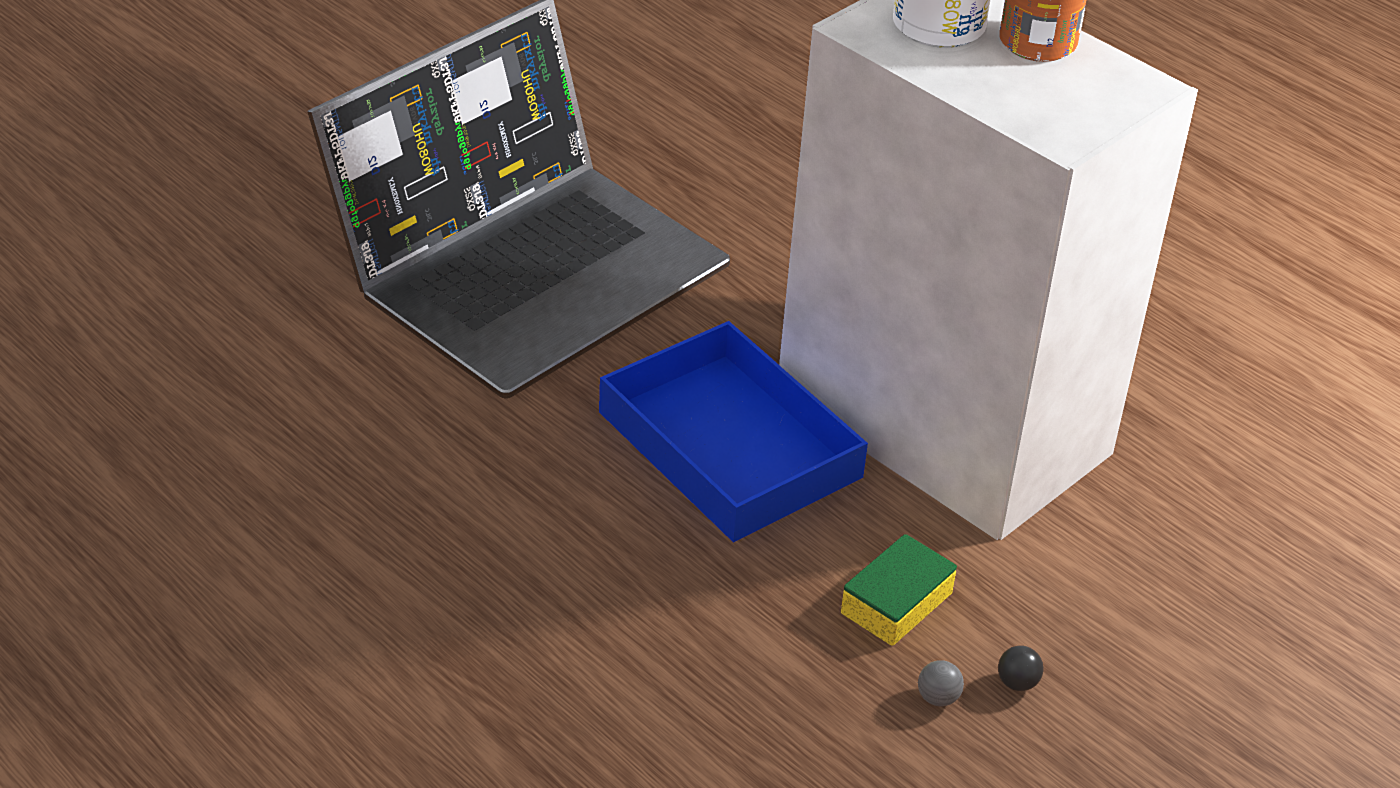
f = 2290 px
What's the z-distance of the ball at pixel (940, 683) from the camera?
2.12 meters

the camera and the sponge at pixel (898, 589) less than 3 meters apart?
Yes

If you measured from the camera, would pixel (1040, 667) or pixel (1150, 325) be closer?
Pixel (1040, 667)

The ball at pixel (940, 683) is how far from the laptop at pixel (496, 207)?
0.85 meters

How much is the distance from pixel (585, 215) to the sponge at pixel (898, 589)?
0.69 meters

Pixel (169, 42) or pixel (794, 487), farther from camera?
Pixel (169, 42)

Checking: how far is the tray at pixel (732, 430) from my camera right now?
2.42 meters

